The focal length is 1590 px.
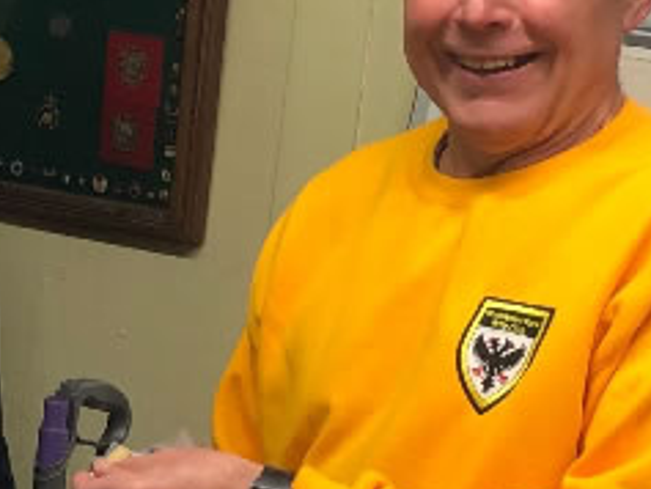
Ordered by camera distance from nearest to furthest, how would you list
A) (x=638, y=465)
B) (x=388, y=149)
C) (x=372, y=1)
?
(x=638, y=465) < (x=388, y=149) < (x=372, y=1)

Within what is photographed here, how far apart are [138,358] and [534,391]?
1.22 meters

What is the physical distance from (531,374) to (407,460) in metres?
0.12

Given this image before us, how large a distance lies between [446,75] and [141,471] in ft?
1.33

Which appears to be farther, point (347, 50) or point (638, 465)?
point (347, 50)

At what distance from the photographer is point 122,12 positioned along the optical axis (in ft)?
7.32

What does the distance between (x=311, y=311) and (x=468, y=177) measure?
0.58ft

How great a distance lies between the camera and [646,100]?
1.82 metres

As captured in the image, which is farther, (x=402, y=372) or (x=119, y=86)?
(x=119, y=86)

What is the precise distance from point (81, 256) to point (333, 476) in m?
1.11

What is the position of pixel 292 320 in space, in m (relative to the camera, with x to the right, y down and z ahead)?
(-0.03, 0.07, 1.40)

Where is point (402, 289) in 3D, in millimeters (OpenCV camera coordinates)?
(61, 36, 1309)

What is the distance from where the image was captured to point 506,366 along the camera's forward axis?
123 cm

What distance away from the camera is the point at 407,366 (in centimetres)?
129

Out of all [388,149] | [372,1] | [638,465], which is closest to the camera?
[638,465]

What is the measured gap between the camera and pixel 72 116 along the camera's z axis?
2.28 meters

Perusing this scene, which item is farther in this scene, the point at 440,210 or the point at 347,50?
the point at 347,50

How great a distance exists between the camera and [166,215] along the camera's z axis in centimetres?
227

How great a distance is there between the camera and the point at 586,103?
130cm

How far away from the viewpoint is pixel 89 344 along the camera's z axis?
2.37 metres

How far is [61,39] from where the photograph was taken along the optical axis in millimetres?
2269

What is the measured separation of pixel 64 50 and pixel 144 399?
20.8 inches

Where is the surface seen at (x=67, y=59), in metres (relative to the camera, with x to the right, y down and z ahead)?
(-0.37, -0.27, 2.27)
